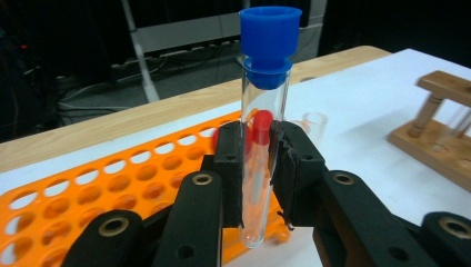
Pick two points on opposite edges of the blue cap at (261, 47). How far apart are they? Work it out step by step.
Physical size ≈ 1.4 cm
Endpoints: (242, 47), (296, 47)
Size in the image = 296 − 242 = 54 px
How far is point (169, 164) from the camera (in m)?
0.215
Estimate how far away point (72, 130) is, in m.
0.357
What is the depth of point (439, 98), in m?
0.240
